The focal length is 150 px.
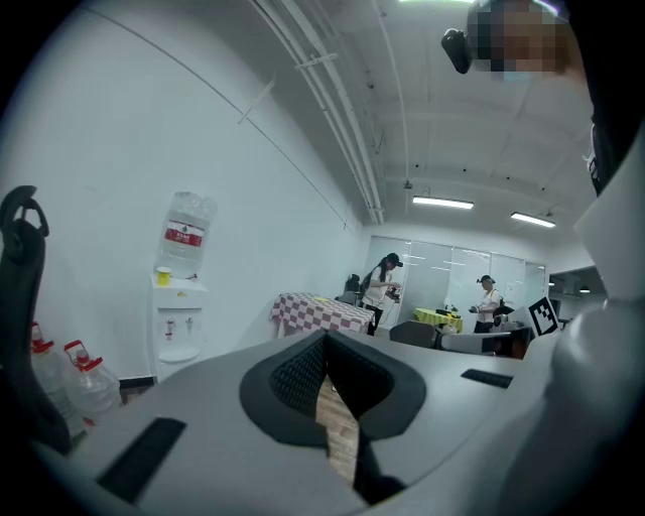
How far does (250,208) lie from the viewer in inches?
45.93

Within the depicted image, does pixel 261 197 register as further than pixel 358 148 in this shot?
No

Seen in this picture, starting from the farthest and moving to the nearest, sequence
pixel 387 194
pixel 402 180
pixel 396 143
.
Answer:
pixel 387 194 → pixel 402 180 → pixel 396 143

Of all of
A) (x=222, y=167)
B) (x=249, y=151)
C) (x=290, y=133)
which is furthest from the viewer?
(x=290, y=133)

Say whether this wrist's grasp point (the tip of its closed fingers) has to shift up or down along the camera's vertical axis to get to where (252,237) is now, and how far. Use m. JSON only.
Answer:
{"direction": "up", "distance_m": 0.231}

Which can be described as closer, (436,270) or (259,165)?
(259,165)

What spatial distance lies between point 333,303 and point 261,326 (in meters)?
0.798

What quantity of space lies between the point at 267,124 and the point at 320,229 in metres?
1.448

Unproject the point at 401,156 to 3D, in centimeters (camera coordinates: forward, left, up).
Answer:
(256.6, -158.2, 206.1)

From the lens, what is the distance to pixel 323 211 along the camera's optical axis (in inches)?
85.10

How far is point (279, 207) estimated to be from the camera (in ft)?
4.738

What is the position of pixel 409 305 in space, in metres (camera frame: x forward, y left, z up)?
(3.250, -2.037, -1.139)

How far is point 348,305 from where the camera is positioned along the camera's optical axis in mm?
1700

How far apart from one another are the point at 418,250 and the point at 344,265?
6.332ft

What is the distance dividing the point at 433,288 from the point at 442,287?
0.722ft

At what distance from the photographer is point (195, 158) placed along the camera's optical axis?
699 mm

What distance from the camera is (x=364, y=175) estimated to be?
2.245 metres

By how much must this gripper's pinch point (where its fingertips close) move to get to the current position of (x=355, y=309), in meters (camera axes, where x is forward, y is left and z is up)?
(1.440, -0.326, -0.498)

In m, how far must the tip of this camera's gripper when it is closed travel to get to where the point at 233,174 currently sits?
1.293

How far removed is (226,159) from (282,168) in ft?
1.960

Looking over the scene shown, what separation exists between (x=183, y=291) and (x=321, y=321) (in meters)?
1.058

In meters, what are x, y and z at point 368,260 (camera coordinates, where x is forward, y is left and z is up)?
(3.879, -1.164, -0.068)

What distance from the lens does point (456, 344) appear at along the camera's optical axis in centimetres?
14.7

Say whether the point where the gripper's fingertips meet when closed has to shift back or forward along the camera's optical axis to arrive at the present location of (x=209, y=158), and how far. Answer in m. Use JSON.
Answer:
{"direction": "forward", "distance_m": 0.670}

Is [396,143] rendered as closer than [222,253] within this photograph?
No

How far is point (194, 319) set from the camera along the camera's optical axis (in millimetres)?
658

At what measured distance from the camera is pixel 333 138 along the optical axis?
2.086 meters
